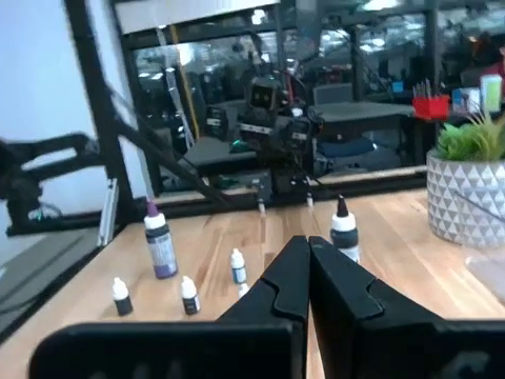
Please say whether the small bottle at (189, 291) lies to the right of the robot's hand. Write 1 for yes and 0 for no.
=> 0
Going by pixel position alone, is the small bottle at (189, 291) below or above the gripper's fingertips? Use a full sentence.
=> The small bottle at (189, 291) appears below the gripper's fingertips in the photo.
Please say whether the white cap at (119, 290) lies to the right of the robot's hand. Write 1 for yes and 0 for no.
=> 0
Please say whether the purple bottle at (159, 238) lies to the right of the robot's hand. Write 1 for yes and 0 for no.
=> 0
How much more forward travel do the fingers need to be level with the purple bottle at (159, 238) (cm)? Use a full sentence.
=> The forward distance from the fingertips along the approach axis to the purple bottle at (159, 238) is 34.8 cm.
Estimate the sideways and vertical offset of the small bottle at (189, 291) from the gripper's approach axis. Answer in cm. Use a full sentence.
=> To line the gripper up with the small bottle at (189, 291) in its own frame, it should move 11.5 cm left and 20.4 cm down.
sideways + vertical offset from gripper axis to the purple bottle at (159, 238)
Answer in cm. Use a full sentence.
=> To center the purple bottle at (159, 238) on the tool axis, the gripper moves 18.1 cm left and 18.6 cm down.
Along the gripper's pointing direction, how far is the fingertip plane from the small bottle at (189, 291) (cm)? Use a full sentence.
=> In the gripper's forward direction, the gap from the tips to the small bottle at (189, 291) measures 25.0 cm.
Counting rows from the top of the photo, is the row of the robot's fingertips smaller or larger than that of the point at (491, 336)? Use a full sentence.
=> The row number is smaller for the robot's fingertips.
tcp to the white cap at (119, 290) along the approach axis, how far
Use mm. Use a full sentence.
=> The gripper's remaining advance to be level with the white cap at (119, 290) is 264 mm.
